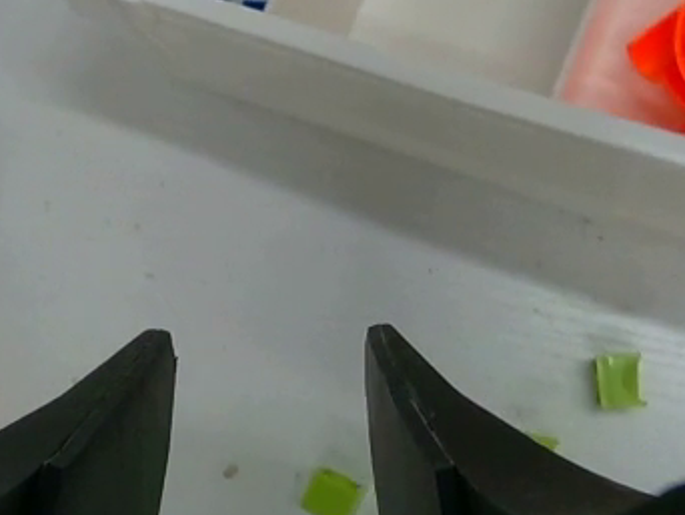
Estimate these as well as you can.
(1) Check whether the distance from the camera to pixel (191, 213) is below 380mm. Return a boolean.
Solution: true
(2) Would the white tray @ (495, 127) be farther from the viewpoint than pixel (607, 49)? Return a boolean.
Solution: false
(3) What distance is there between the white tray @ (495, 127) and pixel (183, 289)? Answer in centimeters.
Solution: Around 14.3cm.
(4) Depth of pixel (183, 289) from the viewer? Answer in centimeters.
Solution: Somewhere near 29.4cm.
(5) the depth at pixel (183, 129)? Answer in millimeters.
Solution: About 308mm.
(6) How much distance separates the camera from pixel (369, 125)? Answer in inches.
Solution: I'd estimate 10.1in.
